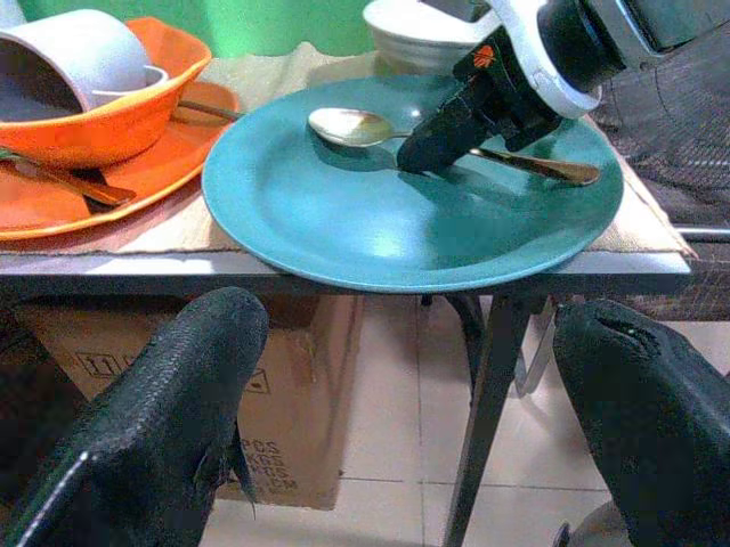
### Depth reading at the point at <26, 56>?
Roughly 27.9cm.

### Can you tell how much farther the camera is from the point at <545, 450> than from the point at <220, 124>?
Roughly 48.3cm.

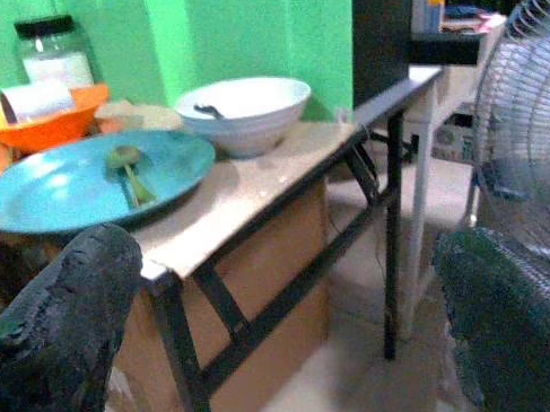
### Depth reading at the point at <114, 261>?
Roughly 8.7cm.

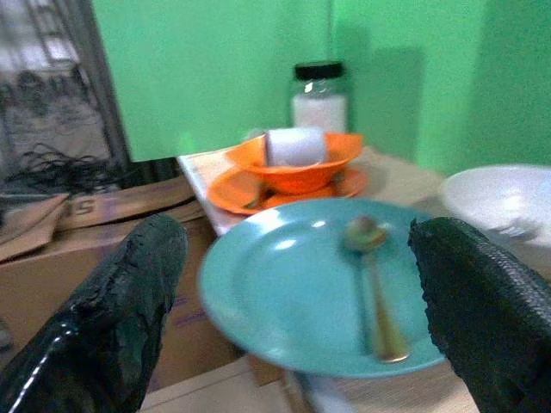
### Depth reading at the point at <310, 340>?
Roughly 23.6cm.

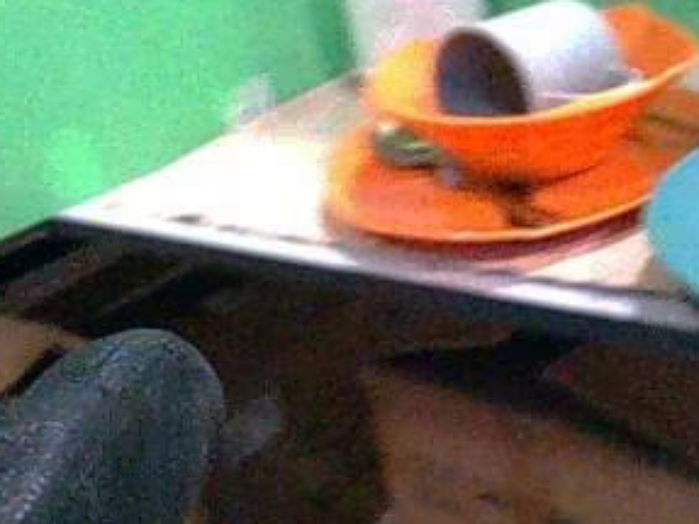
### Depth reading at the point at <57, 79>?
Roughly 63.9cm.

